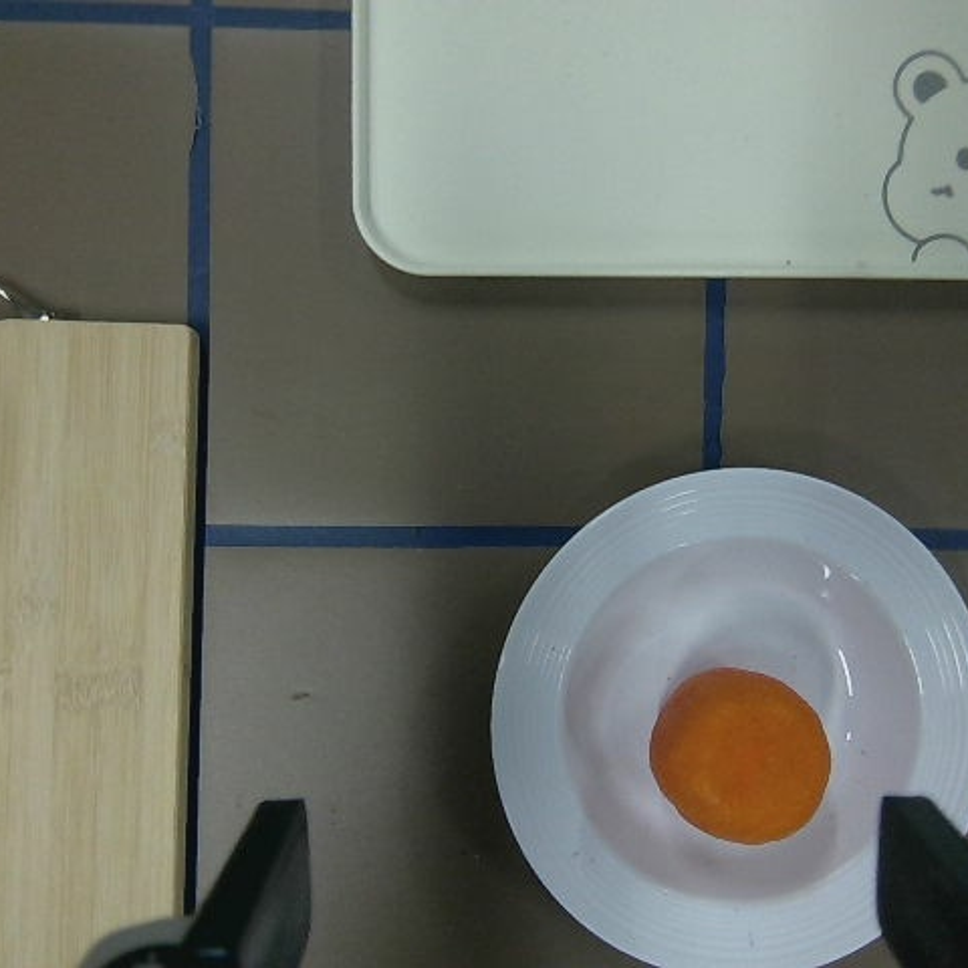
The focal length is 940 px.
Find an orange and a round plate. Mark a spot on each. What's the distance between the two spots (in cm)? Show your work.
Orange: pixel (737, 741), depth ≈ 39.0 cm
Round plate: pixel (773, 573), depth ≈ 44.7 cm
Difference in the image plane ≈ 7.2 cm
Depth difference = 44.7 - 39.0 = 5.7 cm
Total distance = √(difference in the image plane² + depth difference²) = √(7.2² + 5.7²) = 9.2 cm
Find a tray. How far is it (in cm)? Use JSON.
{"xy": [902, 140], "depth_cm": 48.1}
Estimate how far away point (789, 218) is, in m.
0.474
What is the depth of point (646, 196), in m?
0.470
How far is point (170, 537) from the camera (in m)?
0.436
